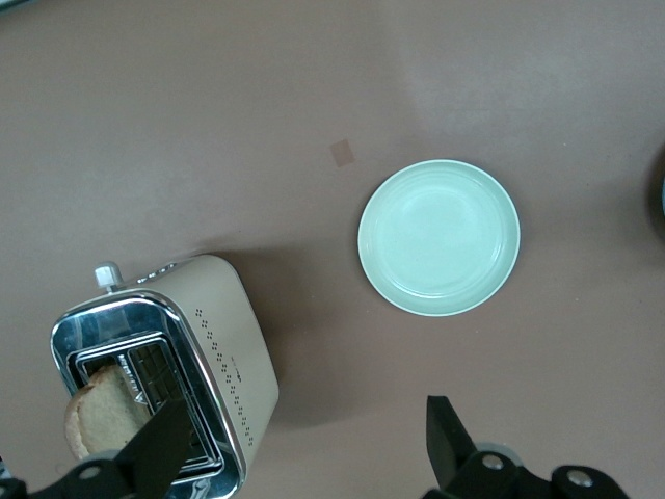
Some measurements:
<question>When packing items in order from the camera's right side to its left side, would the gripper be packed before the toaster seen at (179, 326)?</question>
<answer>yes</answer>
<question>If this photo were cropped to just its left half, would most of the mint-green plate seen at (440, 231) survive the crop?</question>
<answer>no</answer>
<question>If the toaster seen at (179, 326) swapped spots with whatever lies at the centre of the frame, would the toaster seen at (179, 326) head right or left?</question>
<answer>right</answer>
